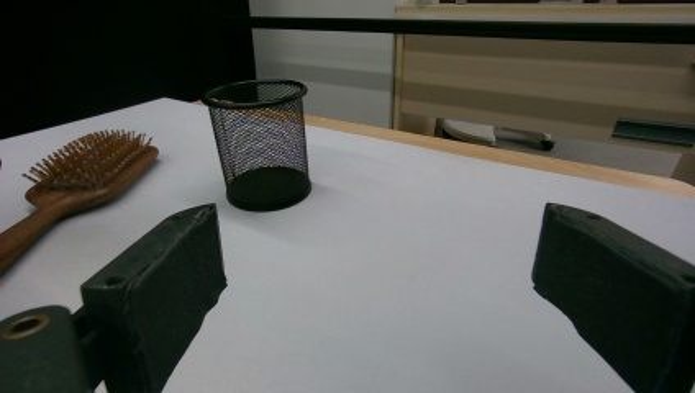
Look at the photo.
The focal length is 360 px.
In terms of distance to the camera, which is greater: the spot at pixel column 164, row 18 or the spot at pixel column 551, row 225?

spot at pixel column 164, row 18

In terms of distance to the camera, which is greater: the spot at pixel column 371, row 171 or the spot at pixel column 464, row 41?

spot at pixel column 464, row 41

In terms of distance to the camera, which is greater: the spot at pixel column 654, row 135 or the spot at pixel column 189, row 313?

spot at pixel column 654, row 135

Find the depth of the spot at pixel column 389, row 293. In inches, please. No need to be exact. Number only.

9

